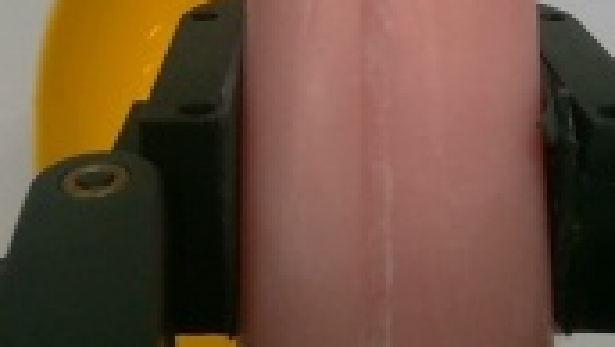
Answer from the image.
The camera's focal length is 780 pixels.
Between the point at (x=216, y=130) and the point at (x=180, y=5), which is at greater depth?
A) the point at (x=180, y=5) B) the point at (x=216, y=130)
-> A
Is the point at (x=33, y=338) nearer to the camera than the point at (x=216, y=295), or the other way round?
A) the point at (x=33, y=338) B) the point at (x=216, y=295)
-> A
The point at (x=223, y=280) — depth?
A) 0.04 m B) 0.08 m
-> B
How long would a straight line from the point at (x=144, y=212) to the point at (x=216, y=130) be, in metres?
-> 0.01 m
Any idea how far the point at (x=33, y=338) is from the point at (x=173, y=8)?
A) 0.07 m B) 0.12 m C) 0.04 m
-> B
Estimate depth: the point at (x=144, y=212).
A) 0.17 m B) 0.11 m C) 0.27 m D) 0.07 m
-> D
